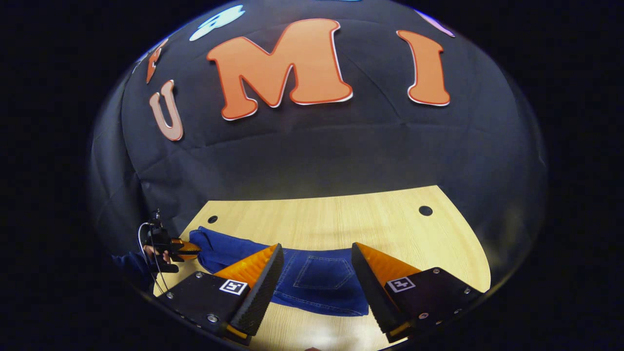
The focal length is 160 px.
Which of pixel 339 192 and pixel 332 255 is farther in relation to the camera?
pixel 339 192

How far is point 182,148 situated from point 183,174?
0.628 ft

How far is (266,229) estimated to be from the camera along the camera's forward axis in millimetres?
525

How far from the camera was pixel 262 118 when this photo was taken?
39.7 centimetres

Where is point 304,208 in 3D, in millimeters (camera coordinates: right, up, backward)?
(-31, -128, -599)

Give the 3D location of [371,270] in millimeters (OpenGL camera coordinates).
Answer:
(43, -77, -91)

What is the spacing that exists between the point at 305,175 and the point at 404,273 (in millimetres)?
487

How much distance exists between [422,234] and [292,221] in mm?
449

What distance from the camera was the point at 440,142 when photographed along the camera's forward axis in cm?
37.8

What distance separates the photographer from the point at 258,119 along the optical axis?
15.74 inches

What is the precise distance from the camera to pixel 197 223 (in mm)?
590

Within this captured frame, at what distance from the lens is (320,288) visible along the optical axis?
0.269 meters

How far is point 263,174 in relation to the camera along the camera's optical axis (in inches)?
21.96

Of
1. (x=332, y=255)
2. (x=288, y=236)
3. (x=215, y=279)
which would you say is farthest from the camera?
(x=288, y=236)

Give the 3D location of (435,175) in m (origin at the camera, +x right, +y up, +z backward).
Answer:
(0.490, 0.019, -0.485)

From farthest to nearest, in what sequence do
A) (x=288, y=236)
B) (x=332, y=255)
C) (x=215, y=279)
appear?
(x=288, y=236), (x=332, y=255), (x=215, y=279)

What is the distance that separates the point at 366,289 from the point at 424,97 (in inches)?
19.11

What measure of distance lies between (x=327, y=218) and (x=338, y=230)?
74 millimetres

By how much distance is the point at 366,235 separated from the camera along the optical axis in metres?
0.428

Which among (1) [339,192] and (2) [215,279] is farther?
(1) [339,192]

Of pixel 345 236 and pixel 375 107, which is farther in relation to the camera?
pixel 345 236

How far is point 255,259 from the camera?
0.357 feet

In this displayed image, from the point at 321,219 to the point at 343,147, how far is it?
0.287 meters
